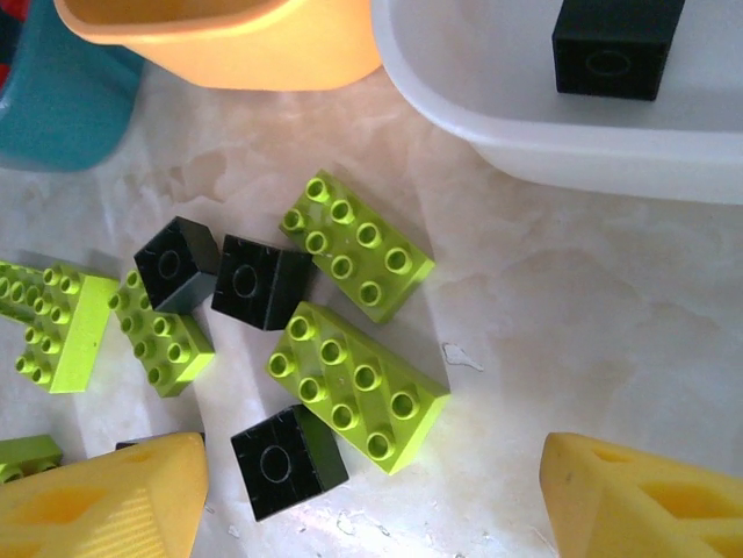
the green lego at pixel (369,260) width (real): 2.9 centimetres
the green lego at pixel (369,260) depth estimate: 17.4 centimetres
